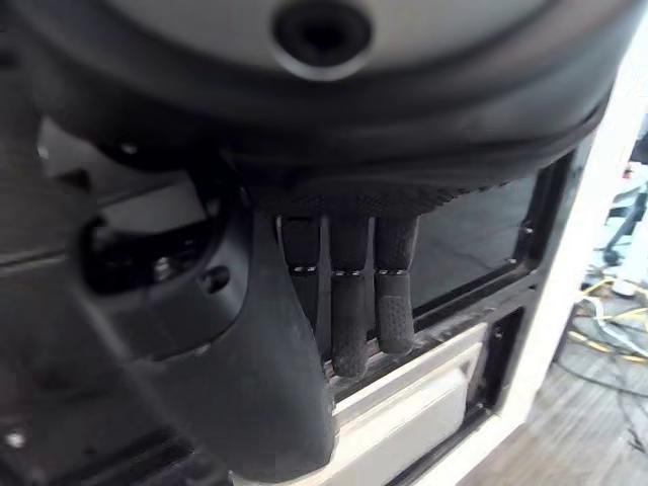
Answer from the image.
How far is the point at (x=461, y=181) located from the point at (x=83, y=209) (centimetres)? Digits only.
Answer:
15.9
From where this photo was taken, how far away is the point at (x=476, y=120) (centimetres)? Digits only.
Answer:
5.1
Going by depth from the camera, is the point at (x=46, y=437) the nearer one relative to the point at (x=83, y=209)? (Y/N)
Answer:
N.
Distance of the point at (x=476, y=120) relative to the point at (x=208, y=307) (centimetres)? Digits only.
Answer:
6.0
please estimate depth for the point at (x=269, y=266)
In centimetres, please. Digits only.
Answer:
8.0
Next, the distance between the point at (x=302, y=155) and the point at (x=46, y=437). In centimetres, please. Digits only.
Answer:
23.2
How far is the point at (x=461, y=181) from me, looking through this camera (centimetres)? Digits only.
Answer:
6.4
